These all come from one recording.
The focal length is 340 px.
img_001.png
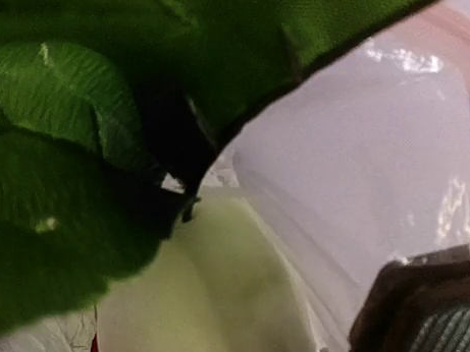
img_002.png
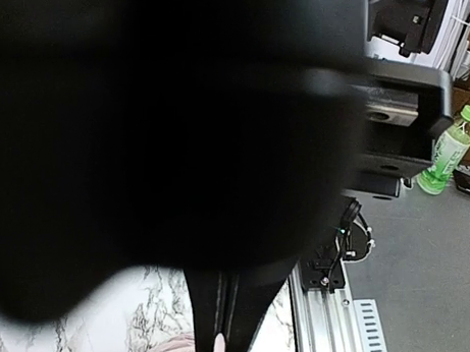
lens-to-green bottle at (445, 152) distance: 24.0 in
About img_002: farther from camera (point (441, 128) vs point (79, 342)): point (79, 342)
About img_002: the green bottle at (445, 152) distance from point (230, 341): 26.8 in
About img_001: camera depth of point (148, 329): 2.5 in
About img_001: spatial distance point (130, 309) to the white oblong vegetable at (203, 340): 0.7 in
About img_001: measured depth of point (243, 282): 2.7 in
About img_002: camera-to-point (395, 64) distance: 3.0 in
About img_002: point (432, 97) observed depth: 2.9 in
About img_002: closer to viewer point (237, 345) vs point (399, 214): point (237, 345)
